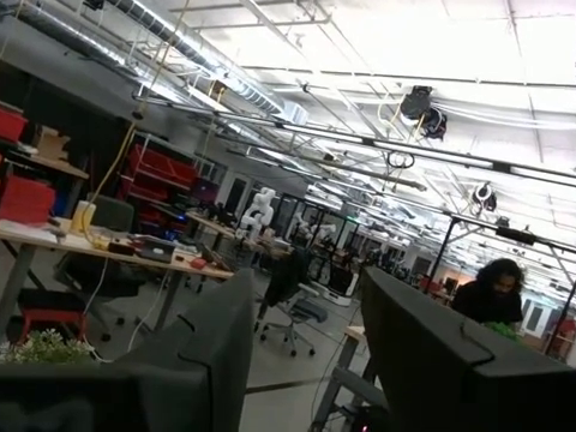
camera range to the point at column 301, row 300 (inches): 180
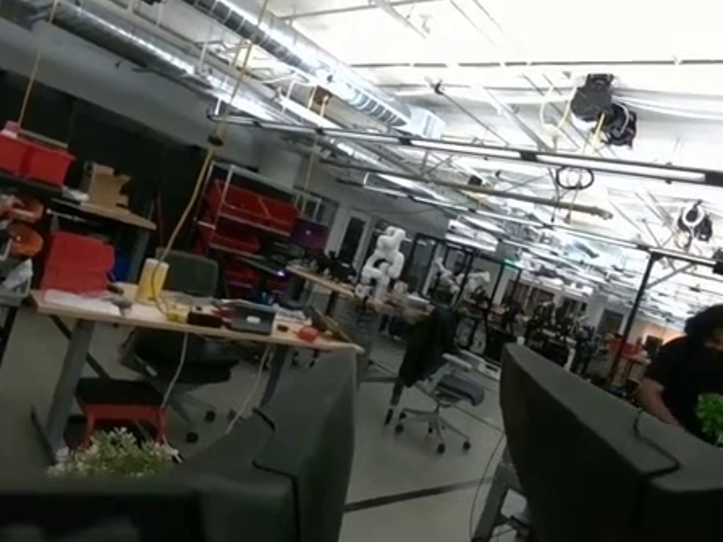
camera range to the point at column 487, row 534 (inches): 106
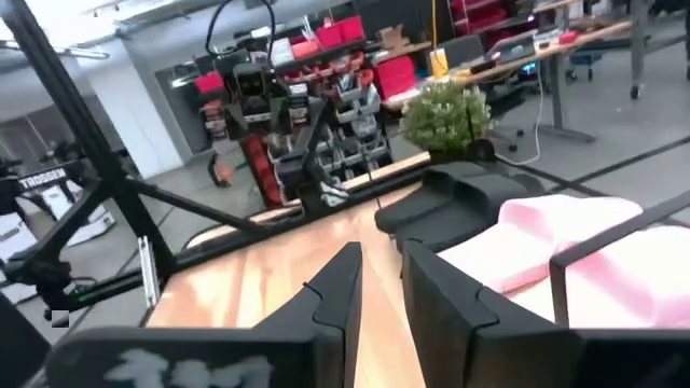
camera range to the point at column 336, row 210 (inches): 33
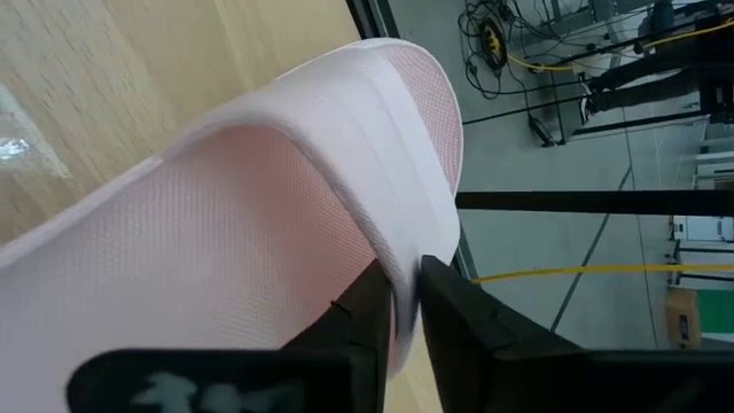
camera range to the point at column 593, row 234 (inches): 124
